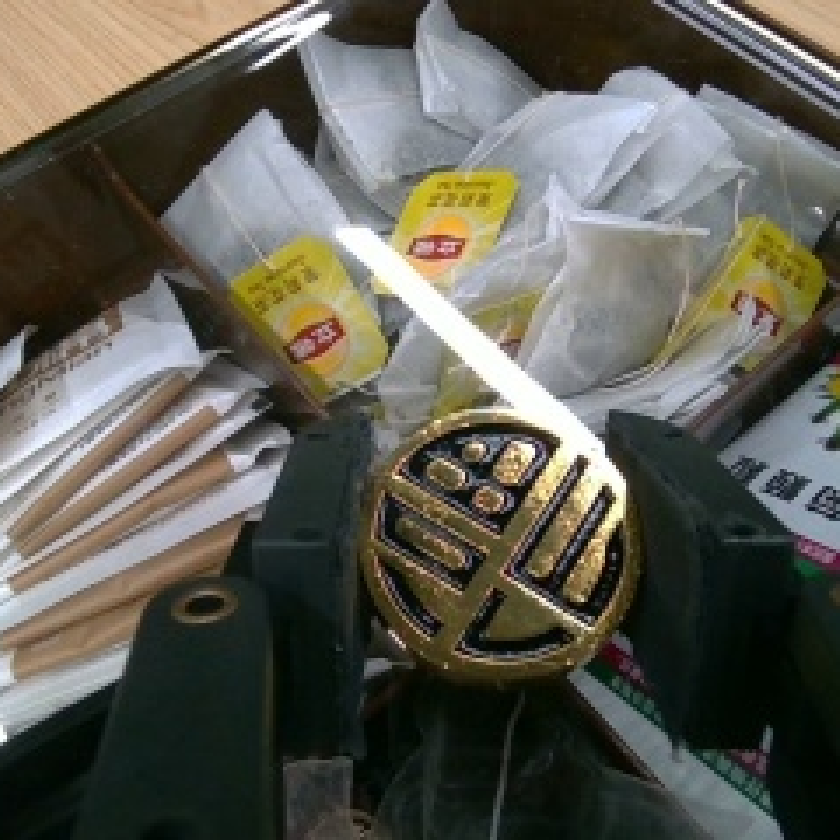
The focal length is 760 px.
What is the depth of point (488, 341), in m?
0.139
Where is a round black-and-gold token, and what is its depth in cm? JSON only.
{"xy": [498, 540], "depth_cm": 8.7}
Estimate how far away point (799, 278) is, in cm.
17.1
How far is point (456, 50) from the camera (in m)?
0.185
